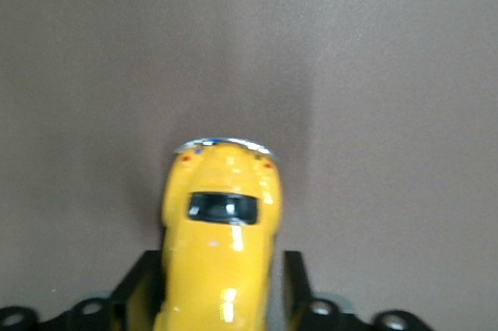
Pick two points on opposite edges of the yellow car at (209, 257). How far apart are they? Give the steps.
True size ≈ 3.7 cm
Endpoints: (163, 254), (269, 263)
Size in pixels = √((269 − 163)² + (263 − 254)²) = 106 px
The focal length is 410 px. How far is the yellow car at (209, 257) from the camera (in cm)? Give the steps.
Depth = focal length × true size / size in pixels = 410 × 3.7 / 106 = 14.3 cm
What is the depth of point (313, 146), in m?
0.179
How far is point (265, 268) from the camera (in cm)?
14.4
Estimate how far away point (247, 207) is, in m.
0.141
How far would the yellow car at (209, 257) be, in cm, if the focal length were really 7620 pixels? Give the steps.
Depth = focal length × true size / size in pixels = 7620 × 3.7 / 106 = 266.0 cm
